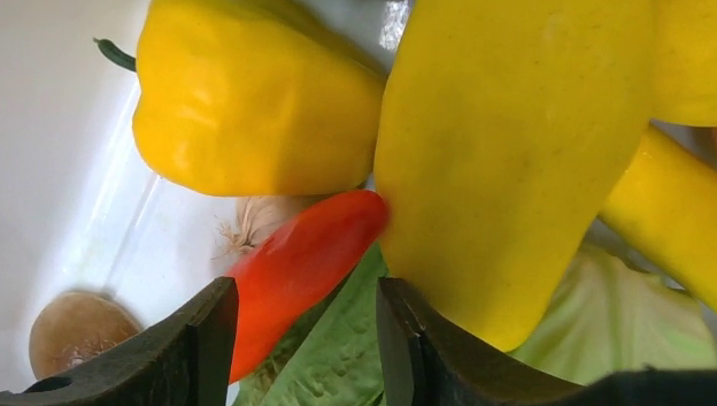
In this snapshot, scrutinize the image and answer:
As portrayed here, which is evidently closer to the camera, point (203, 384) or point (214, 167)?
point (203, 384)

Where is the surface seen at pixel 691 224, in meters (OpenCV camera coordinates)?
(0.103, 0.007, 0.158)

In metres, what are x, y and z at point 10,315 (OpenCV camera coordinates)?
(-0.204, 0.066, 0.276)

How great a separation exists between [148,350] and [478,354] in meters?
0.06

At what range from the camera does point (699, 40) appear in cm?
12.0

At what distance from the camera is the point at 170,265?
0.25m

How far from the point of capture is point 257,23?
144mm

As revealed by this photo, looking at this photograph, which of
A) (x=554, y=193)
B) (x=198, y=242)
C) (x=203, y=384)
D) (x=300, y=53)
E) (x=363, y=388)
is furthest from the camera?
(x=198, y=242)

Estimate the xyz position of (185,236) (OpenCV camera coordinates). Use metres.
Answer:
(-0.086, 0.017, 0.242)

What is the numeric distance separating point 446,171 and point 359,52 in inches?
3.06

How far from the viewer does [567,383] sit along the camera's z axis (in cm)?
7.2

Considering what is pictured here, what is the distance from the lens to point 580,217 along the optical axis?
0.419 feet

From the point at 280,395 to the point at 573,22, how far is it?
166 mm

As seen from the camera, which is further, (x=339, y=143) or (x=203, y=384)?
(x=339, y=143)

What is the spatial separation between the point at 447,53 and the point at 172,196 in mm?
165

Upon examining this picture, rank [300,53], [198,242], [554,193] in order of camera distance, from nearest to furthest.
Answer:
[554,193] → [300,53] → [198,242]

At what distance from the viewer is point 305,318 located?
19.7 cm

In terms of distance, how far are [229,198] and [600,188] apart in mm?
160

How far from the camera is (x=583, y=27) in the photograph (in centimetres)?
10.8

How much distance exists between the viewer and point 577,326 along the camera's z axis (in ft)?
0.50

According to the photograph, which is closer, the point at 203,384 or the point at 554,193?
the point at 203,384

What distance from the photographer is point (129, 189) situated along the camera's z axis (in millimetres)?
237

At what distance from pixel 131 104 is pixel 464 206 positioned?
162 millimetres
